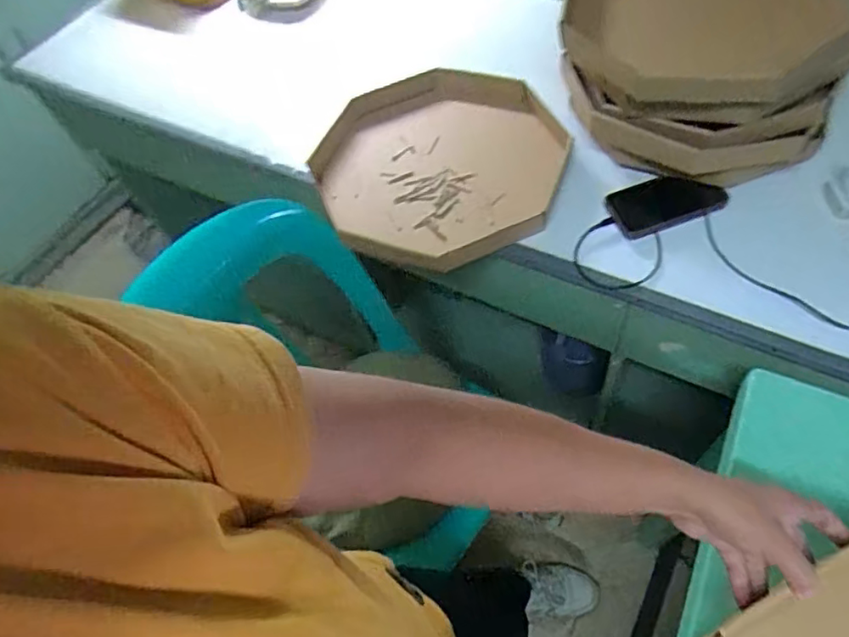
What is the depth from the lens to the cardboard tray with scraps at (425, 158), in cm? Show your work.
Opposite edges: (308, 158), (570, 158)
Real size across the view ≈ 37.9 cm
Apparent size = 570 - 308 = 262 px
Focal length ≈ 580 px
Depth = focal length * real size / apparent size = 580 * 37.9 / 262 = 83.9 cm
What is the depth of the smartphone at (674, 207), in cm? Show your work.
Opposite edges: (617, 227), (725, 189)
Real size across the view ≈ 15.4 cm
Apparent size = sqrt((725 - 617)^2 + (227 - 189)^2) = 114 px
Depth = focal length * real size / apparent size = 580 * 15.4 / 114 = 78.4 cm
